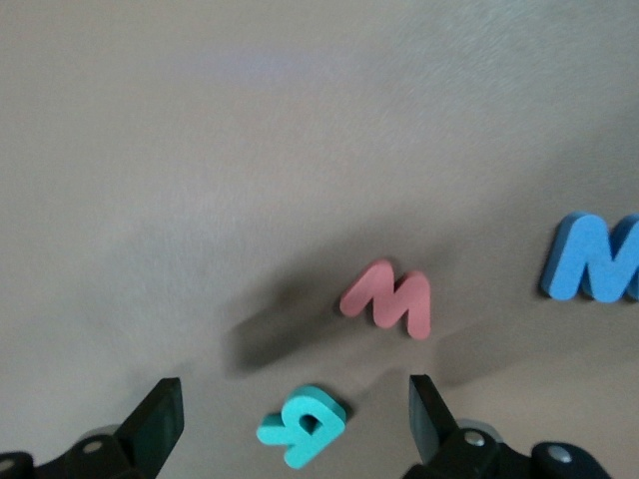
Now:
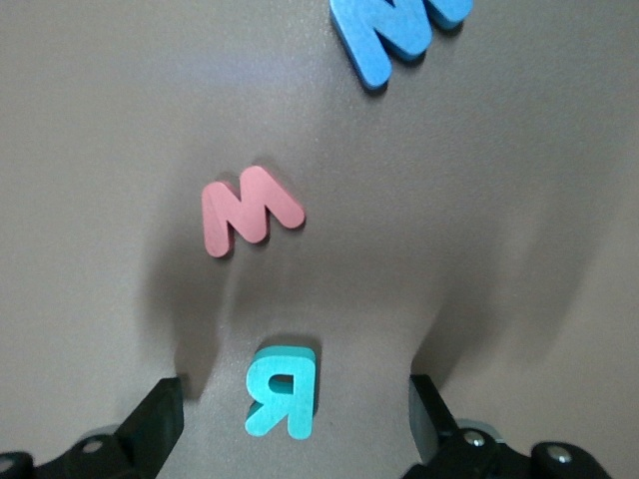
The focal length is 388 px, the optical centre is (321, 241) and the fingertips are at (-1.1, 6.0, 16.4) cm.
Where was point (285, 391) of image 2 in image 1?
[305, 427]
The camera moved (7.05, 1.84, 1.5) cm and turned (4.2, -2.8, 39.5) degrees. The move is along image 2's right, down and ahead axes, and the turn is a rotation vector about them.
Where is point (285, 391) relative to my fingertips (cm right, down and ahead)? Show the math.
In image 1: (305, 427)
Lens distortion: small
With the camera's turn undone = (305, 427) rotated by (-4.2, 2.8, -39.5) degrees = (459, 422)
Parallax in x = 459 - 285 = 174 px
Pixels from centre = 459 - 321 = 138 px
Depth = (focal length * move right - pixels from centre * move ahead) / parallax = (388 * 7.05 - 138 * 1.5) / 174 = (2735.4 - 207) / 174 = 2528.4 / 174 = 14.5 cm
Right of the camera = (x - centre x) * depth / focal length = (285 - 321) * 14.5 / 388 = -1.3 cm
Down from the camera = (y - centre y) * depth / focal length = (391 - 241) * 14.5 / 388 = 5.6 cm
From the fingertips = (right, down, depth) - fingertips = (-1.3, 5.6, 14.5) - (-1.1, 6.0, 16.4) = (-0.2, -0.4, -1.9) cm
Would closing now pinch that exact spot? yes
